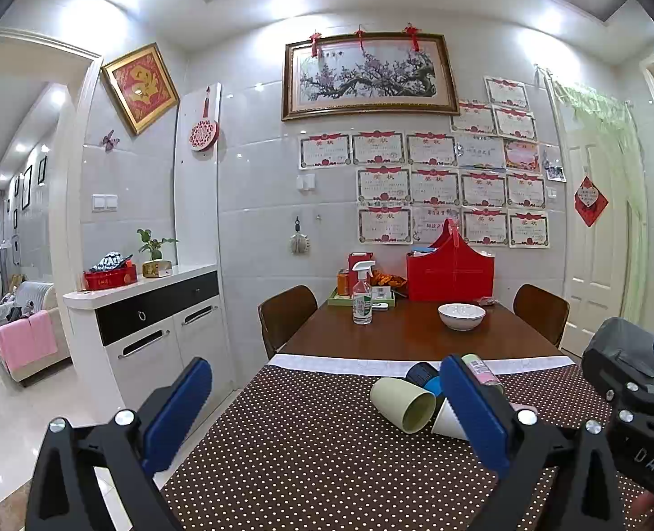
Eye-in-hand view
What is the distance between the camera and the spot at (368, 171)? Report lengths in feet. Answer in JSON.
=> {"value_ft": 4.6}
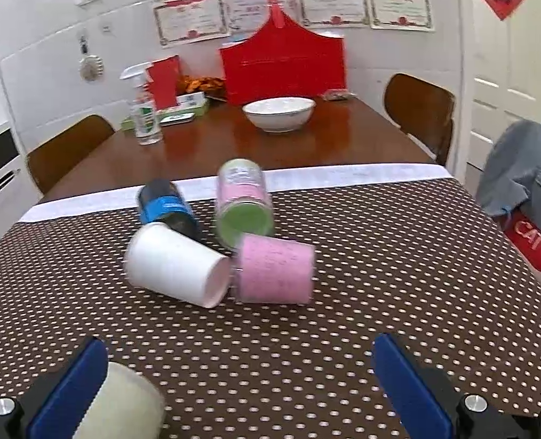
What is the distance between the camera and the spot at (177, 21)? Report lengths in feet. Answer in JSON.
=> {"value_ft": 3.6}
